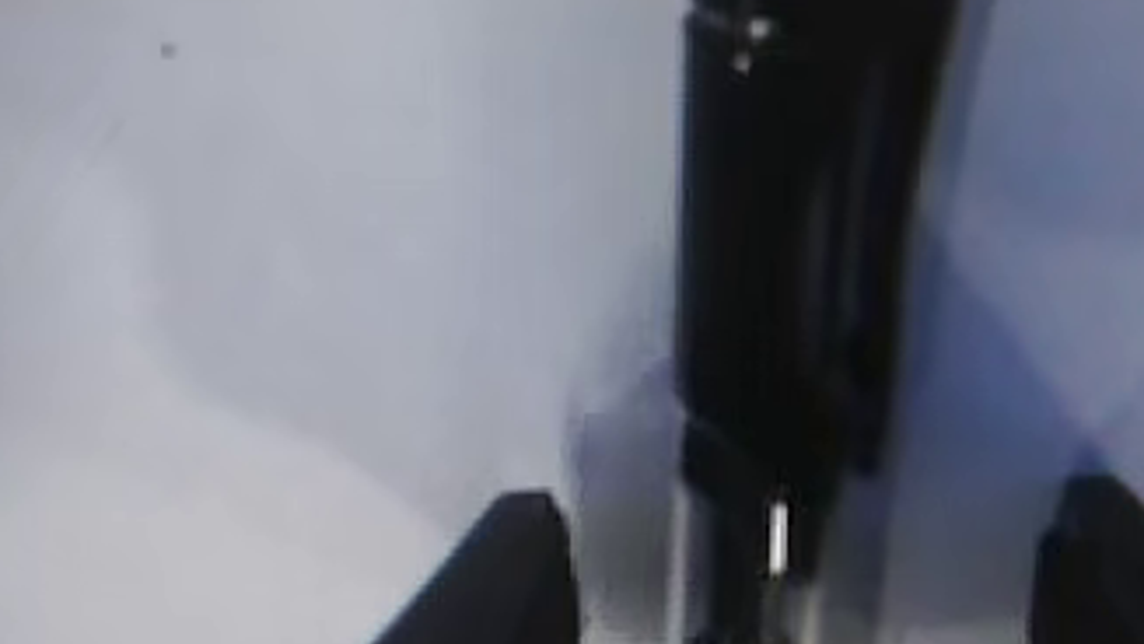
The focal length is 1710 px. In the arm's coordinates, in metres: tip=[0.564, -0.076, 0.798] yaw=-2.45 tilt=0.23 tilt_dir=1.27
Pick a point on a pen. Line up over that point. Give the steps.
Pen: at (781, 456)
Spot straight below the gripper: (799, 541)
Error right in the image ≈ 0.001 m
Error up in the image ≈ 0.014 m
Image right, in the arm's axes = (cos(yaw), sin(yaw)) = (cos(-2.45), sin(-2.45)) = (-0.770, -0.638)
Image up, in the arm's axes = (-sin(yaw), cos(yaw)) = (0.638, -0.770)
Move = error right · image right + error up · image up = 0.001 · (-0.770, -0.638) + 0.014 · (0.638, -0.770) = (0.008, -0.011) m
New position = tip + move = (0.564, -0.076) + (0.008, -0.011) = (0.572, -0.087) m
Distance to move = √(0.008² + (-0.011)²) = 0.014 m
Lined up before the move (within 0.02 m)? 0.014 < 0.02, so yes
